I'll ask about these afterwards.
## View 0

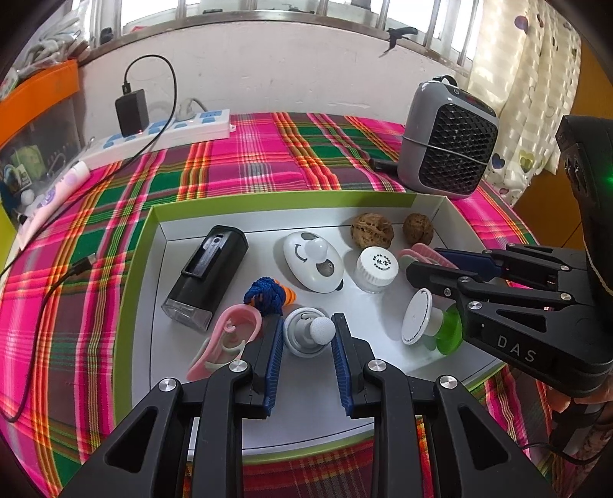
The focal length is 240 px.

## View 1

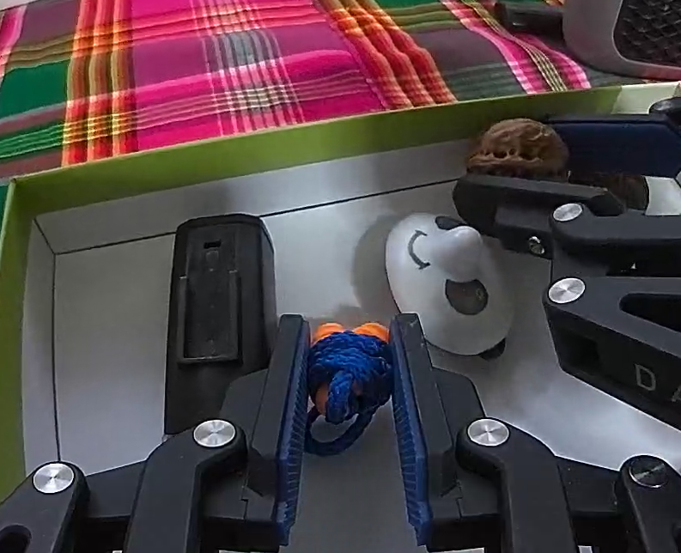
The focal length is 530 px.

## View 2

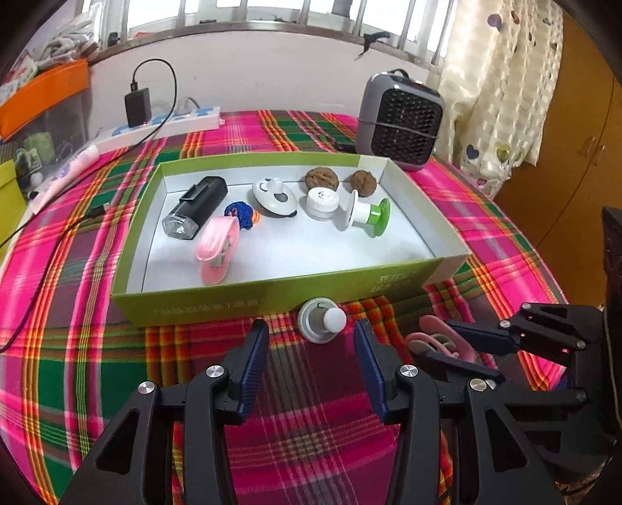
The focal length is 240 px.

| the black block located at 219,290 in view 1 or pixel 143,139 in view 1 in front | The black block located at 219,290 in view 1. |
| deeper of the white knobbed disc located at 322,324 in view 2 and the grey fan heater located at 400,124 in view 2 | The grey fan heater. |
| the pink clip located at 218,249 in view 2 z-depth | 13.4 cm. |
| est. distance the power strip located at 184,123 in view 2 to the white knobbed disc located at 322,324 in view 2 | 37.5 cm. |
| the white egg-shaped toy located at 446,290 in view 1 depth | 13.1 cm. |
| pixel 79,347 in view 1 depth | 13.4 cm. |
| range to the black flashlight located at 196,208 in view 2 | 16.0 cm. |
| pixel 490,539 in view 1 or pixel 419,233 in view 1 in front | Pixel 490,539 in view 1. |
